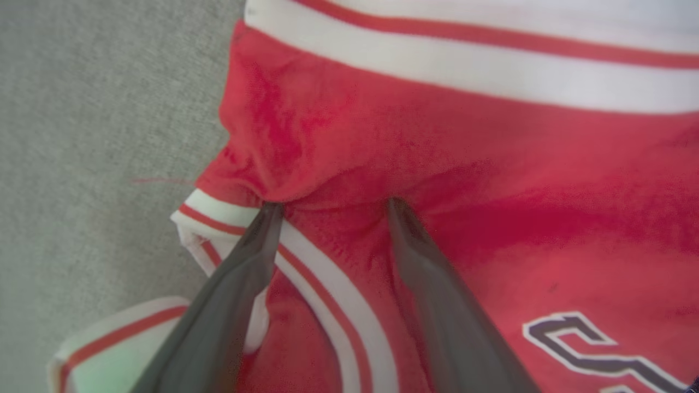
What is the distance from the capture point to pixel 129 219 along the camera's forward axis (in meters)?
0.10

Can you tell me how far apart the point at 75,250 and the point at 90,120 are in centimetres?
5.7

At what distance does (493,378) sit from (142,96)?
0.12 meters

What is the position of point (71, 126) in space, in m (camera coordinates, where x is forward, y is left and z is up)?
(0.088, 0.096, 0.021)

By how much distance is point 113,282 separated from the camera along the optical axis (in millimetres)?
109

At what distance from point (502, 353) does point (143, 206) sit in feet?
0.38

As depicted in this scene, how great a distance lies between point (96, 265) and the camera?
106 millimetres

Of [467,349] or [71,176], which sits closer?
[467,349]

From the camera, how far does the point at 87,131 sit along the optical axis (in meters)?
0.09

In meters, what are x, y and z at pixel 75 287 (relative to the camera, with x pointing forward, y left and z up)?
(0.113, 0.122, -0.045)

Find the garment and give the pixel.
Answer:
(491, 164)

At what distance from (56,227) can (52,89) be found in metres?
0.06

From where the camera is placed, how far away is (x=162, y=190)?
0.09m

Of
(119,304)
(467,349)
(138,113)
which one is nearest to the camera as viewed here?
(467,349)

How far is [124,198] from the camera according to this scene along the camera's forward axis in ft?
0.31

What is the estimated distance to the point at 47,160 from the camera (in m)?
0.09

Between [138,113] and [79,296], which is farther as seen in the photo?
[79,296]

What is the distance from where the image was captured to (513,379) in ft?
0.16
